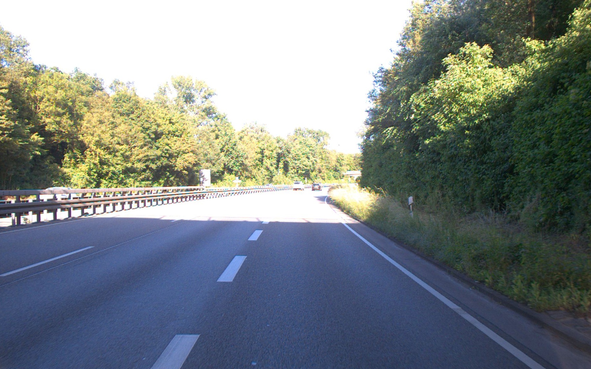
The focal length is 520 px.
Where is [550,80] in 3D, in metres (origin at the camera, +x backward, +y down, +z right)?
(-13.30, -2.57, 6.56)

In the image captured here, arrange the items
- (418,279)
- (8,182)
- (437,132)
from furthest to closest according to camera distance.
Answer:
(8,182) > (437,132) > (418,279)

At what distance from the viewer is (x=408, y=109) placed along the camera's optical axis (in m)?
26.1

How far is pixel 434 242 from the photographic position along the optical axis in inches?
446

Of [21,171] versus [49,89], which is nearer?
[21,171]

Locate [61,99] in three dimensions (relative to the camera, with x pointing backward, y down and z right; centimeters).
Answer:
(-5564, -872, -2518)

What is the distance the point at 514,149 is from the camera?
15.2m

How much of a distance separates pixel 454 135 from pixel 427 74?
6.43 m

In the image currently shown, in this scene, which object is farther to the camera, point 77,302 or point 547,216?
point 547,216

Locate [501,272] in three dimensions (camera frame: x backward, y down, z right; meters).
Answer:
(-7.77, 1.26, 3.10)

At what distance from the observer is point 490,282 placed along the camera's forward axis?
7676 millimetres

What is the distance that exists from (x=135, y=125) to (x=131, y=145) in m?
2.87

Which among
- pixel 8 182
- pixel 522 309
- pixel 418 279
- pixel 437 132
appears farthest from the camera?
pixel 8 182

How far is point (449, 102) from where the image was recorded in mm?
21147

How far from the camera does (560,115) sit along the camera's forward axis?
1204 cm

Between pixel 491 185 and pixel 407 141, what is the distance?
9.85m

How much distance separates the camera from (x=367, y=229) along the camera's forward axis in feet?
58.5

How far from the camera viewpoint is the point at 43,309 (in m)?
6.30

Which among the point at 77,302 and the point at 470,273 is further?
the point at 470,273

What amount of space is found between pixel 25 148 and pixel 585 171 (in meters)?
49.0

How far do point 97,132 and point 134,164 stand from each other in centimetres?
1434

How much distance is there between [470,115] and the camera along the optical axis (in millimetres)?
18018

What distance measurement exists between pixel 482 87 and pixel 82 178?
53303 mm
